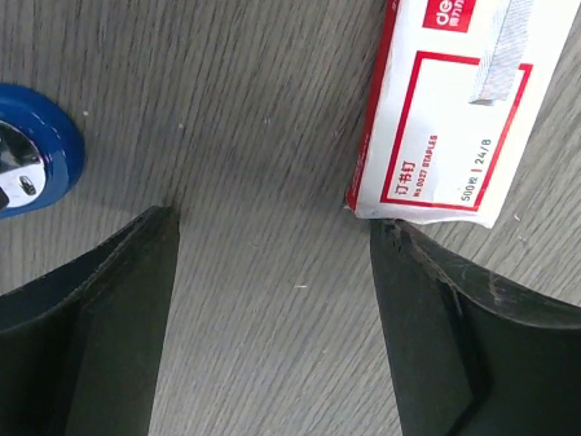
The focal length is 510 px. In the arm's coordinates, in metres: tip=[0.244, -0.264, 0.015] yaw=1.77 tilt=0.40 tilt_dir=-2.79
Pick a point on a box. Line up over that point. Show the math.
Box: at (472, 39)
Where the gripper would land: (272, 214)
Gap right in the image ≈ 0.046 m
Gap up in the image ≈ 0.057 m
Image right, in the arm's axes = (cos(yaw), sin(yaw)) = (cos(1.77), sin(1.77)) = (-0.198, 0.980)
Image up, in the arm's axes = (-sin(yaw), cos(yaw)) = (-0.980, -0.198)
Move = gap right · image right + gap up · image up = 0.046 · (-0.198, 0.980) + 0.057 · (-0.980, -0.198) = (-0.065, 0.034) m
Goal = tip + move = (0.244, -0.264) + (-0.065, 0.034) = (0.179, -0.230) m
Distance to move = √((-0.065)² + 0.034²) = 0.073 m
Lined up before the move (within 0.02 m)? 0.073 ≥ 0.02, so no
